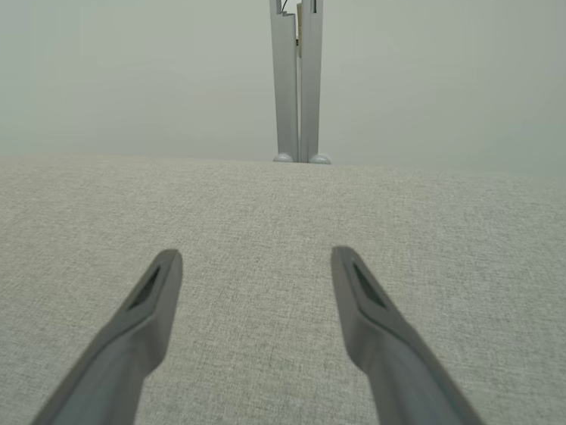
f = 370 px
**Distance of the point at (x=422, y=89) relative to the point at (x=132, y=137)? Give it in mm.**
548 mm

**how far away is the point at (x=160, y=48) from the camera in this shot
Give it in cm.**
64.4 cm

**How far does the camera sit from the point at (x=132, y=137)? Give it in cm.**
75.8 cm

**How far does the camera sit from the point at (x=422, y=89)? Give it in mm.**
597 mm

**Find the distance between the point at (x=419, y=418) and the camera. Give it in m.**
0.063 m

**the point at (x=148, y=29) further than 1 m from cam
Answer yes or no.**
No

